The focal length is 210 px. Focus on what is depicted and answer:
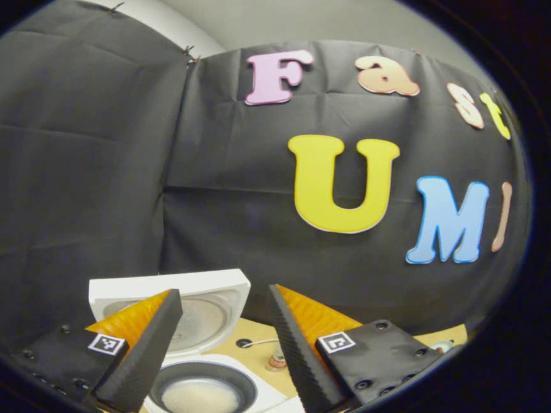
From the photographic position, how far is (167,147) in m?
0.728

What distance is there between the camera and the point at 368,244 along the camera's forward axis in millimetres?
618

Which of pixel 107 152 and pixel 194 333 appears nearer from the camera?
pixel 194 333

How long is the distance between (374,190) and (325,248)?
26.5cm

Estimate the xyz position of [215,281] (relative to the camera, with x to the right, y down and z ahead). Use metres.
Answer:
(-0.082, 0.127, 0.273)

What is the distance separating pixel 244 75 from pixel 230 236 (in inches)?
30.11

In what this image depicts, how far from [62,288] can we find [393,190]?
1.147 meters

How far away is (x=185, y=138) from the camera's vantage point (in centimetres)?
74.9

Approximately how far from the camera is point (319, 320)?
9.9 cm

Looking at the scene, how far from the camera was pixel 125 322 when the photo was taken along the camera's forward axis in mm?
74

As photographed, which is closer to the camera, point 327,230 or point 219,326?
point 219,326

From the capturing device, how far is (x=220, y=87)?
0.732 meters

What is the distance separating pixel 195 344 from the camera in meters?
0.305

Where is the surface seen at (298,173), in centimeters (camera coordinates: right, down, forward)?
(7.8, -12.0, 65.6)

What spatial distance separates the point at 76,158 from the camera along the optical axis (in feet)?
1.271

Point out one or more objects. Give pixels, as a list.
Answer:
- bottle [274, 359]
- rice cooker [224, 390]

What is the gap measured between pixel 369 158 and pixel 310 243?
364 mm
